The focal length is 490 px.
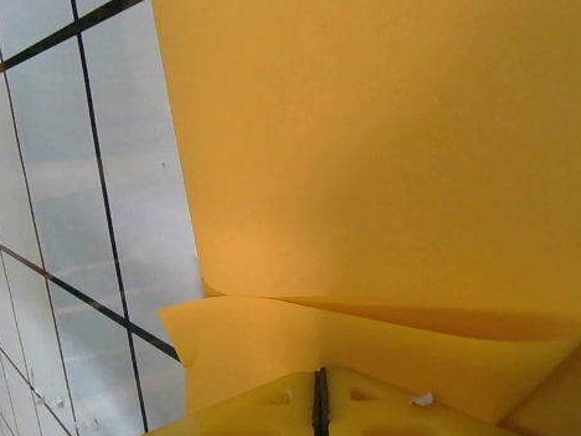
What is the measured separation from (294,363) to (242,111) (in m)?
0.053

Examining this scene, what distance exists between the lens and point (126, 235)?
160 millimetres

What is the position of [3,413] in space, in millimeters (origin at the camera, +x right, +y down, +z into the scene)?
(-283, 192, 493)

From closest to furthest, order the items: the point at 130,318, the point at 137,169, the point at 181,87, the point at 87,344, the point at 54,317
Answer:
the point at 181,87, the point at 137,169, the point at 130,318, the point at 87,344, the point at 54,317

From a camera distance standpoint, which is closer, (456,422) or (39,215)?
(456,422)

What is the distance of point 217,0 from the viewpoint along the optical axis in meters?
0.097

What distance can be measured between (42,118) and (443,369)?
0.187 m

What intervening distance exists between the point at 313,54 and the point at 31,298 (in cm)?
26.3

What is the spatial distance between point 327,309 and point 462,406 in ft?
0.096

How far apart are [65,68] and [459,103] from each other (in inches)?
5.90

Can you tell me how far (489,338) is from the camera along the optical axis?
69 millimetres

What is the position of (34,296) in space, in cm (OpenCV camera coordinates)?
(-14.3, 4.4, 27.8)

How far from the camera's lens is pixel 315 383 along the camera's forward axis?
82mm

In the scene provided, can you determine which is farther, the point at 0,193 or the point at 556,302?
the point at 0,193

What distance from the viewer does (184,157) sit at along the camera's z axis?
0.120 metres

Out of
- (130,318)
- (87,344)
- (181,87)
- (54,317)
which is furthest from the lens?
(54,317)

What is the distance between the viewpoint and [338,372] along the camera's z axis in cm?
8.7

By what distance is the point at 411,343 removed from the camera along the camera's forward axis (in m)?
0.079

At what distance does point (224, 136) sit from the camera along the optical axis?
10.6 centimetres

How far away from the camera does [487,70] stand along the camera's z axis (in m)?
0.059

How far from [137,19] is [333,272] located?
84 mm

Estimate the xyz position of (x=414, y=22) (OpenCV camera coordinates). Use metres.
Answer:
(0.017, -0.027, 0.066)

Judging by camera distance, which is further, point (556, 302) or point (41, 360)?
point (41, 360)
